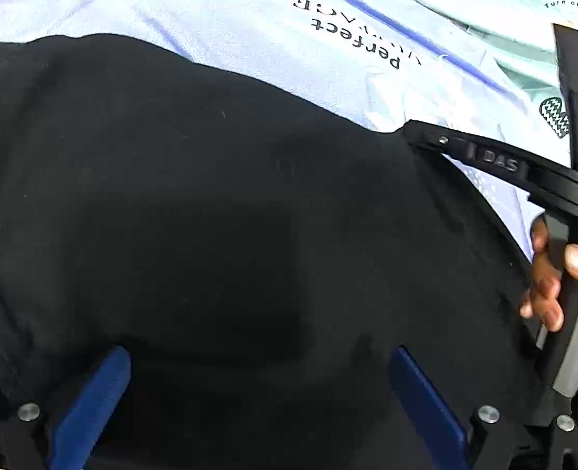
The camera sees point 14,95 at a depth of 9cm.
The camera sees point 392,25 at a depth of 34cm.
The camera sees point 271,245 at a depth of 13cm.
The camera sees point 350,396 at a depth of 12cm.
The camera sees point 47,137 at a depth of 10cm.
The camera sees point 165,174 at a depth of 12cm.
